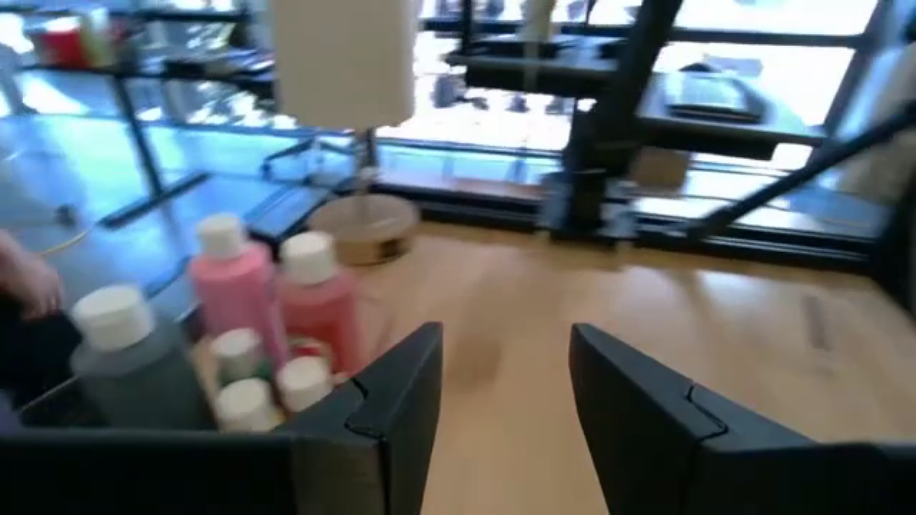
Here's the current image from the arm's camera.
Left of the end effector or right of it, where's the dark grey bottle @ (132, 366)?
left
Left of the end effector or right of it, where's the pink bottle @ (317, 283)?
left
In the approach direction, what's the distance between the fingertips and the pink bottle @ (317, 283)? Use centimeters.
~16.3 cm
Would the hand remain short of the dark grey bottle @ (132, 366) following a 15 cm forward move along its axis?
no
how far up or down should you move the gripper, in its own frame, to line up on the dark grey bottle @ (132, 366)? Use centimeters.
down 7.1 cm
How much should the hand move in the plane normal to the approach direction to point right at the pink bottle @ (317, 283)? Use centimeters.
left 9.9 cm; down 5.3 cm
